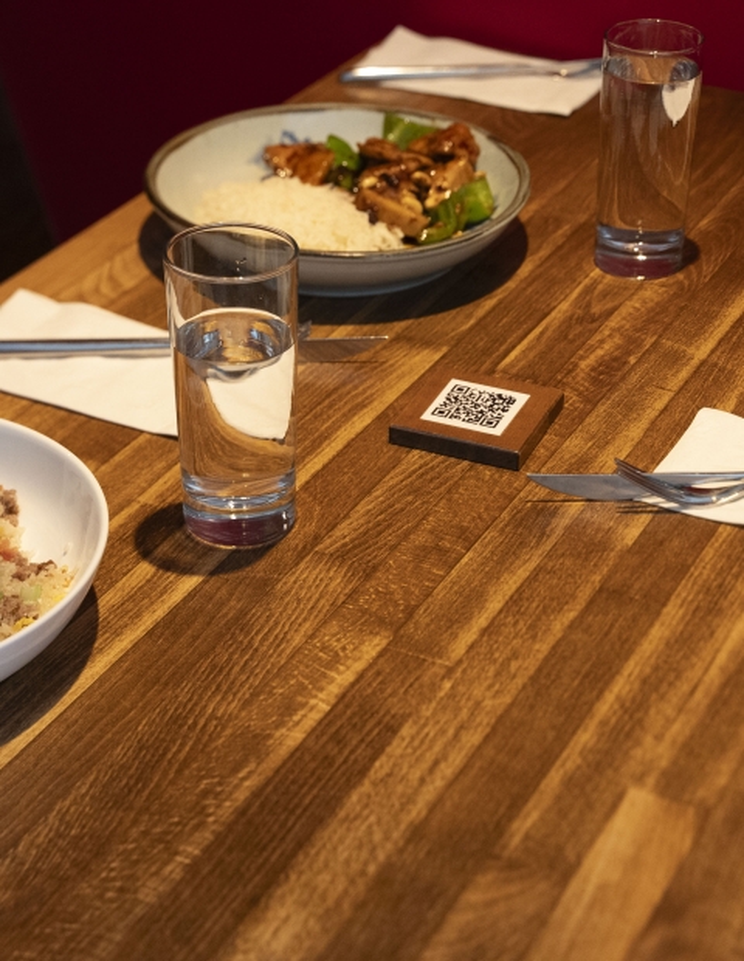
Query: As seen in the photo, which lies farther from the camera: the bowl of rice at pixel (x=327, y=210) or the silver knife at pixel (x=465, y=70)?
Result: silver knife
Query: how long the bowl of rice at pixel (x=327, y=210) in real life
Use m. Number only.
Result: 0.214
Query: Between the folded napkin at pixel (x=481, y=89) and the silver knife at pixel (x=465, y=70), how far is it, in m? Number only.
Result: 0.021
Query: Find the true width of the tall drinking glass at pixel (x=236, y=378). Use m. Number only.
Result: 0.054
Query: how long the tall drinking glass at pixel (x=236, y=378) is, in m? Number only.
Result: 0.148
